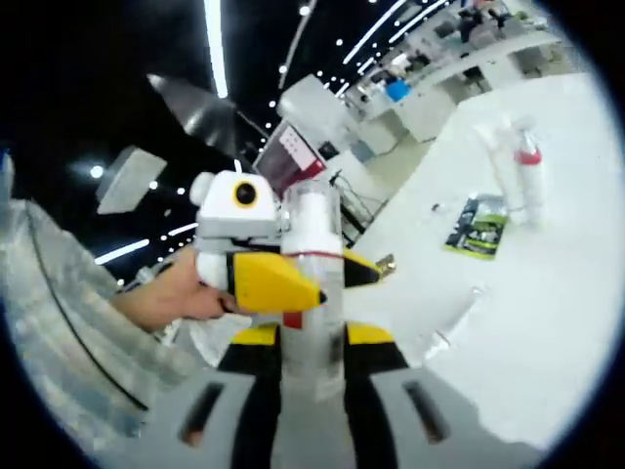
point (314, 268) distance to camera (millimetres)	96
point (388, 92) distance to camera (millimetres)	2368
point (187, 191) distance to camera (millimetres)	4329
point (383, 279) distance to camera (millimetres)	408
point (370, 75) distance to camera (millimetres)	4035
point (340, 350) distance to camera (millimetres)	93
